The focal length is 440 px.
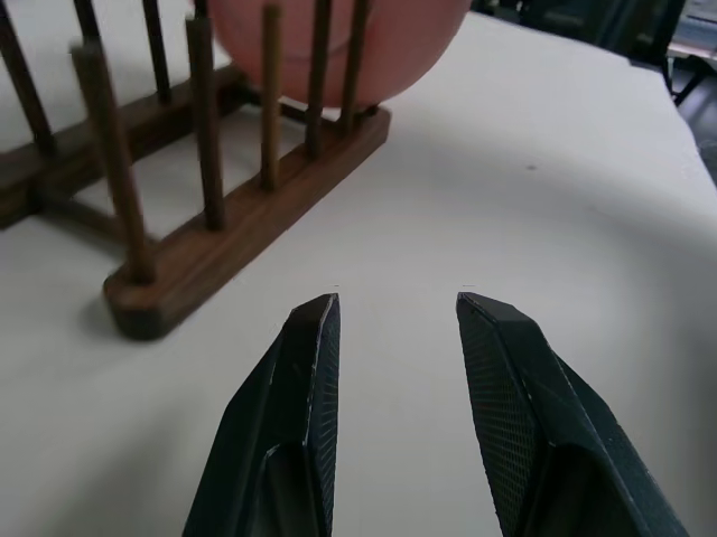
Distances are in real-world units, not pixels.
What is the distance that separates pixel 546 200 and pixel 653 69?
1.428ft

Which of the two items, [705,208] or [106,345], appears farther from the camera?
[705,208]

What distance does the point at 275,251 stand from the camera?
21.0 cm

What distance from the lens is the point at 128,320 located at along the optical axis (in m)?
0.156

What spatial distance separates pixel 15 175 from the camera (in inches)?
7.65

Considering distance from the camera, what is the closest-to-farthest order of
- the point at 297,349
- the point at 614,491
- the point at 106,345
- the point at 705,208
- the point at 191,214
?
1. the point at 614,491
2. the point at 297,349
3. the point at 106,345
4. the point at 191,214
5. the point at 705,208

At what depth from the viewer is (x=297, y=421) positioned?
61 mm

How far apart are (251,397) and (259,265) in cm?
13.9

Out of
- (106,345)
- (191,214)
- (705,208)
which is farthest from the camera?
(705,208)

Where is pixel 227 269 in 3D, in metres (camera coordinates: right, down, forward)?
(-0.056, 0.000, 0.191)

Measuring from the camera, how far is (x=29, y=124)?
196mm

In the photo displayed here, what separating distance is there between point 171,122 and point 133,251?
14.0cm

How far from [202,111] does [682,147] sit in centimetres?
41.0

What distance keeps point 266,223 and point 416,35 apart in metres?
0.126

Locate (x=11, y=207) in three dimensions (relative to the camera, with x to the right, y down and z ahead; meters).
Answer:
(-0.154, -0.028, 0.193)

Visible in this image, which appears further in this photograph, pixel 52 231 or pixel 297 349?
pixel 52 231

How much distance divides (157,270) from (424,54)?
179 millimetres

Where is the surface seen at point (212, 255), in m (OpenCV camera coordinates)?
(-0.061, -0.006, 0.184)

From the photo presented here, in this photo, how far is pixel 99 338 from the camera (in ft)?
0.523

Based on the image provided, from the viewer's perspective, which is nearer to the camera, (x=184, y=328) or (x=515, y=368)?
(x=515, y=368)

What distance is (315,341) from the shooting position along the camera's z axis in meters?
0.074

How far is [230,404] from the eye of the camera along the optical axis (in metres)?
0.068

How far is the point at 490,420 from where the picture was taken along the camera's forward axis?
3.03 inches
